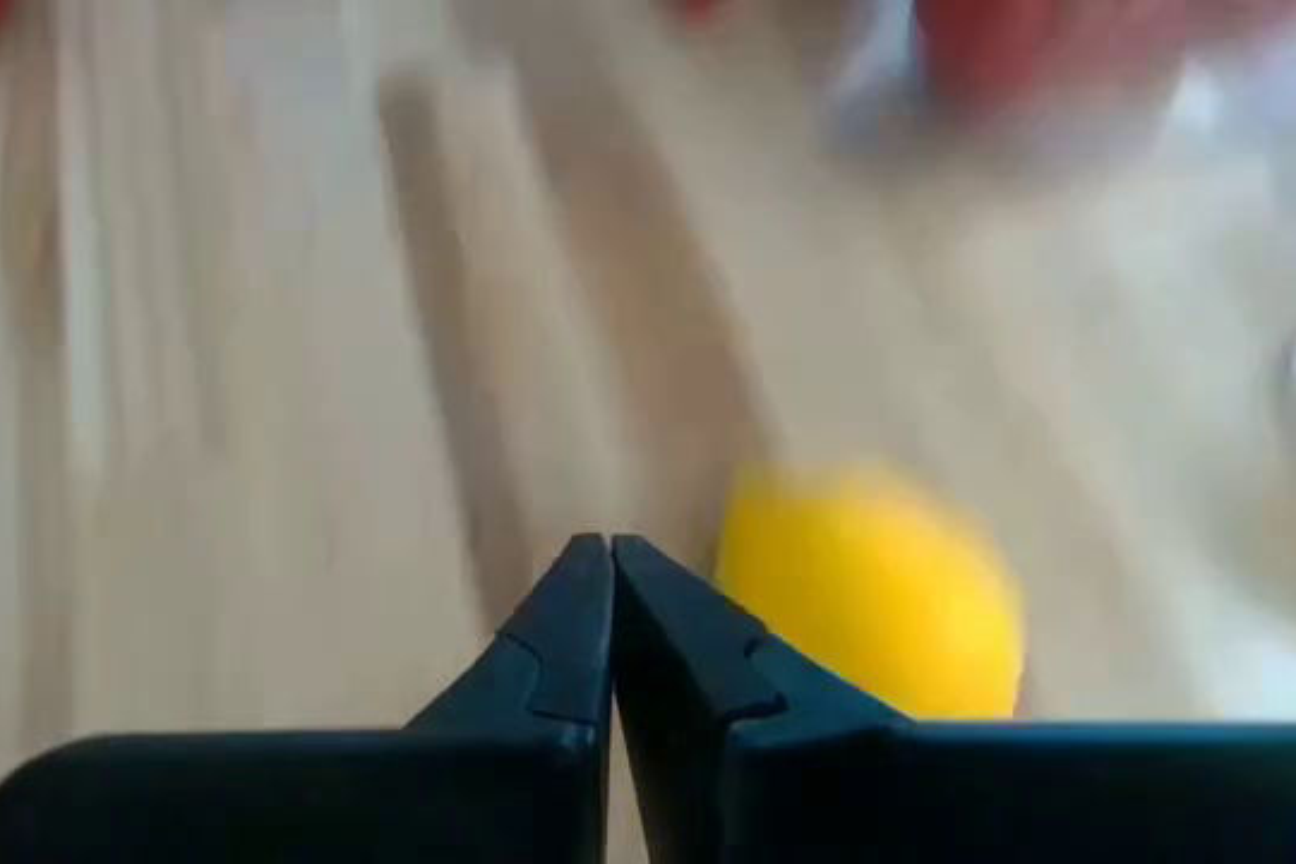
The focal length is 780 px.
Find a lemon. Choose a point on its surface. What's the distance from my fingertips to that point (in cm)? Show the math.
Where the fingertips would meet: pixel (621, 567), depth ≈ 10.9 cm
Lemon: pixel (874, 591), depth ≈ 15.4 cm
Forward = object depth - fingertip depth = 15.4 - 10.9 = 4.5 cm
Right of the fingertips ≈ 5.5 cm
Down from the fingertips ≈ 1.3 cm
Straight-line distance = sqrt(forward^2 + right^2 + down^2) = sqrt(4.5^2 + 5.5^2 + 1.3^2) = 7.2 cm
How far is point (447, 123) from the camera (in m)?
0.235
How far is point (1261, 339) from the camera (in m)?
0.241
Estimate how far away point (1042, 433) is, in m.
0.220
